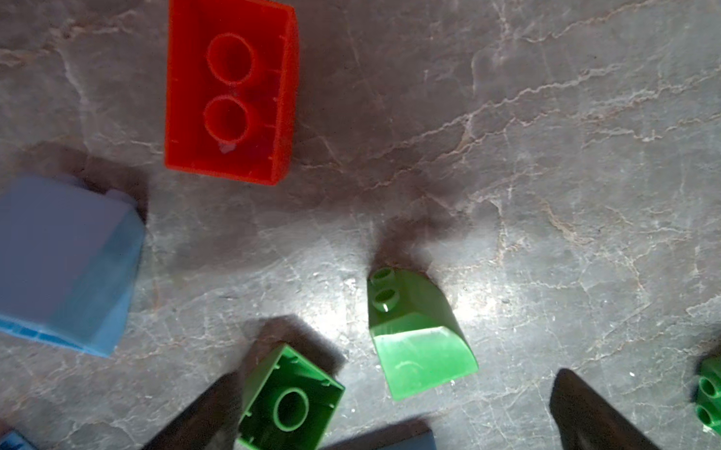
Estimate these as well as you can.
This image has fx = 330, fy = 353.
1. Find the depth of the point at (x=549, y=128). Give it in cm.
12.0cm
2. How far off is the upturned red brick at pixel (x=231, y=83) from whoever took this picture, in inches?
3.9in
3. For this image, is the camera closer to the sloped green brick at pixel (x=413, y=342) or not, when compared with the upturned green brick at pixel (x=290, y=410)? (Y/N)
Y
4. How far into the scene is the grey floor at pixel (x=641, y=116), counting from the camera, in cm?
11.8cm
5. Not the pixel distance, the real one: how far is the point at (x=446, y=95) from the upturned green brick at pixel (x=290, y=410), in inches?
5.1in
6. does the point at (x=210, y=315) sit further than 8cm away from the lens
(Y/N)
Y
